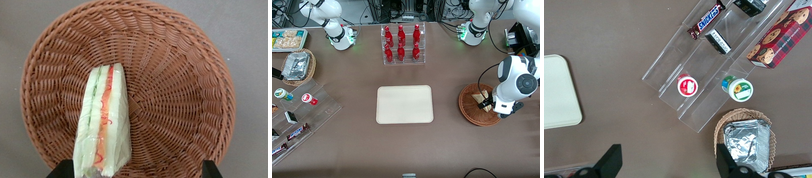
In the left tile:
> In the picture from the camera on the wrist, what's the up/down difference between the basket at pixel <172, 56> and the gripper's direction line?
up 8 centimeters
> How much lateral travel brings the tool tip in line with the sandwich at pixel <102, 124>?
left 5 centimeters
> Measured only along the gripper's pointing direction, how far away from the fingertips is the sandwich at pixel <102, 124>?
9 centimeters
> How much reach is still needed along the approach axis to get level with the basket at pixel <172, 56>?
16 centimeters
